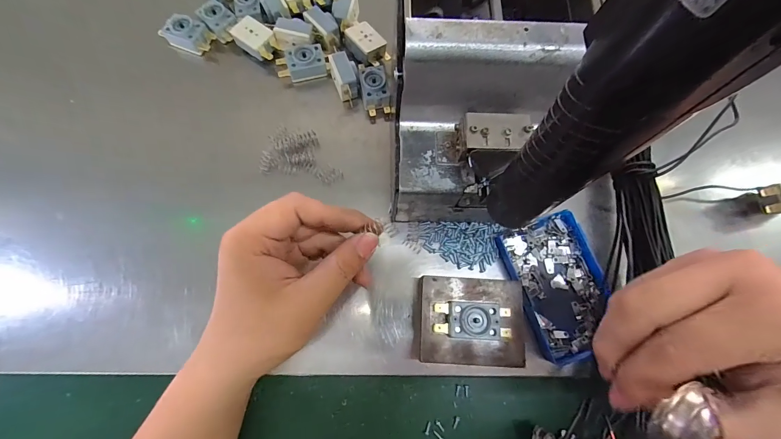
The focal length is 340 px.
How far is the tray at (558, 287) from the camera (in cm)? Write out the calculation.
Opposite edges: (533, 222), (591, 355)
Actual size: about 12.2 cm
Apparent size = sqrt((591 - 533)^2 + (355 - 222)^2) = 145 px
Distance from the camera = focal length * actual size / apparent size = 340 * 12.2 / 145 = 28.6 cm
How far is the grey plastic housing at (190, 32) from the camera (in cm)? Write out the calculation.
Opposite edges: (166, 21), (210, 47)
Actual size: about 5.3 cm
Apparent size = sqrt((210 - 166)^2 + (47 - 21)^2) = 51 px
Distance from the camera = focal length * actual size / apparent size = 340 * 5.3 / 51 = 35.3 cm
